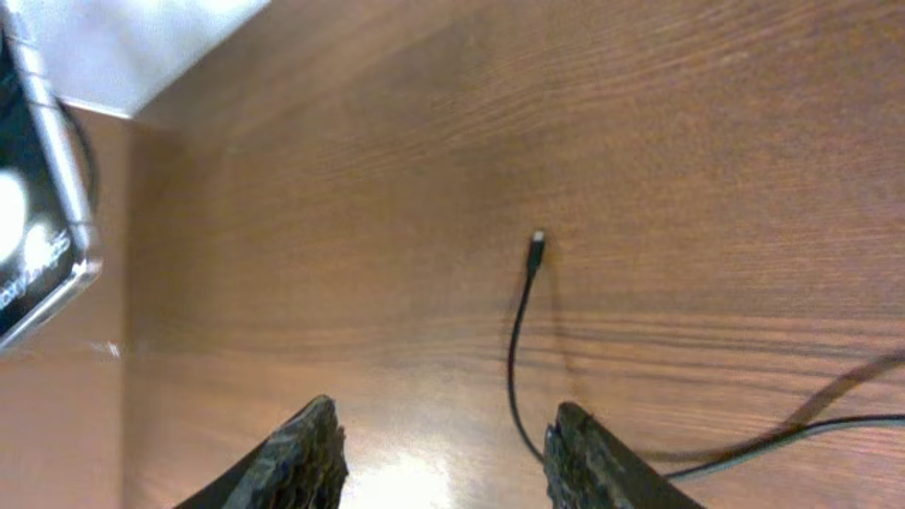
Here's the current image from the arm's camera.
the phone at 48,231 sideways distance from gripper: left 0.140 metres
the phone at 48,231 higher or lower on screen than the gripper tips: higher
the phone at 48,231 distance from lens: 0.158 metres
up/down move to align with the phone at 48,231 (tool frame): up 0.012 metres
